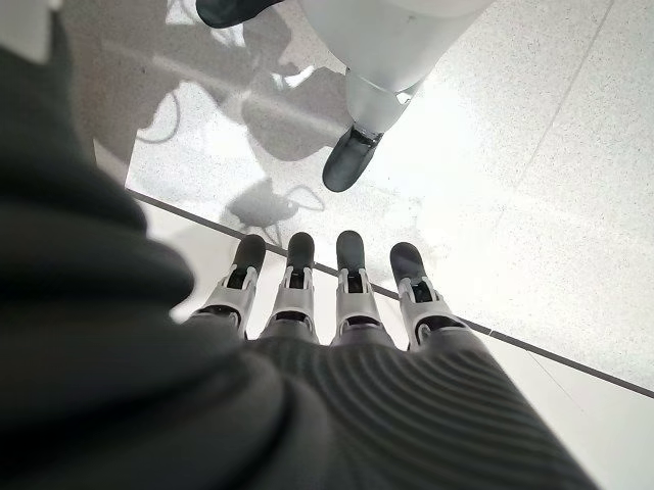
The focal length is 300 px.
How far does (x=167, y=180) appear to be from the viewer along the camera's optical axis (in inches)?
23.94

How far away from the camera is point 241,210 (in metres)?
0.609

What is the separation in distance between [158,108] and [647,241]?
94.9 cm

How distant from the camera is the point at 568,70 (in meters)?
0.502

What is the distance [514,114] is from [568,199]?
18.6 cm

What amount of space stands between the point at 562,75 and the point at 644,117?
16.6cm

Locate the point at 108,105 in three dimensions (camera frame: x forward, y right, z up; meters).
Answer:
(0.584, -0.367, 0.270)

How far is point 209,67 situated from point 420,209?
0.467m

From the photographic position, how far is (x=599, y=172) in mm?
535

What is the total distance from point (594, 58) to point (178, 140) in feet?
2.421

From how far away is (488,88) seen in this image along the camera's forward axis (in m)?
0.521

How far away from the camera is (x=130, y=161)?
23.83 inches

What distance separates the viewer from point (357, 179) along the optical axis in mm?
566

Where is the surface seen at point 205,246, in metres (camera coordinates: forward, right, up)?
(0.449, -0.140, 0.000)

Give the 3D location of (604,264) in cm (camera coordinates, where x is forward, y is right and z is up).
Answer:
(57.2, 57.6, -3.5)

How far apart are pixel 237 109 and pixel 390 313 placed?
44.8 centimetres

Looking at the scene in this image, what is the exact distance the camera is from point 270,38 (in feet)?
1.744

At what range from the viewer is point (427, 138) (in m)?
0.549
